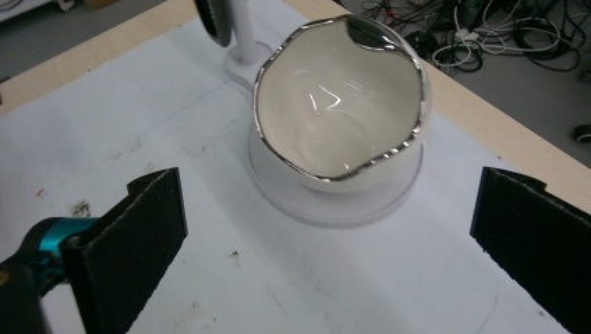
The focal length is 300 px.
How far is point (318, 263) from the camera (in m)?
0.25
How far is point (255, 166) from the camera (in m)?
0.28
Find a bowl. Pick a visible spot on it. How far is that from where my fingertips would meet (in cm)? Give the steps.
Where the fingertips would meet: pixel (319, 184), depth ≈ 11.2 cm
Bowl: pixel (342, 100), depth ≈ 28.1 cm
Ahead = object depth - fingertip depth = 28.1 - 11.2 = 16.9 cm
Right of the fingertips ≈ 3.5 cm
Down from the fingertips ≈ -6.8 cm
Total distance = √(ahead² + right² + down²) = √(16.9² + 3.5² + (-6.8)²) = 18.5 cm
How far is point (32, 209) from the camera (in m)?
0.29
